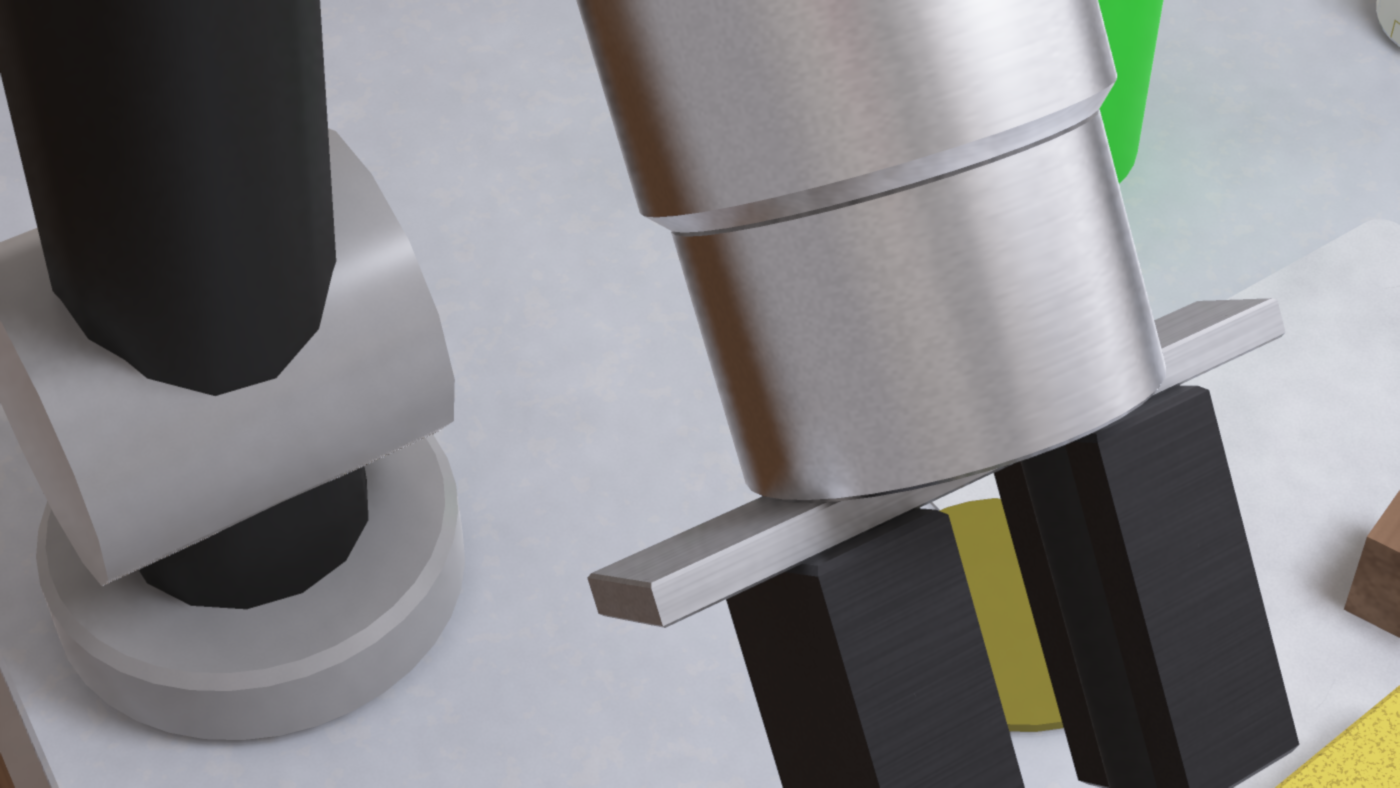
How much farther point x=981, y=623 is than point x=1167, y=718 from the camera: 44 cm.
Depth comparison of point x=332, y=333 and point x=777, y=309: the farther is point x=332, y=333.
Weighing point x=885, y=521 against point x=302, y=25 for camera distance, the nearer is point x=885, y=521.
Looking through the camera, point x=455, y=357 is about 86 cm away.
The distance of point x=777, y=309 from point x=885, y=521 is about 3 cm.
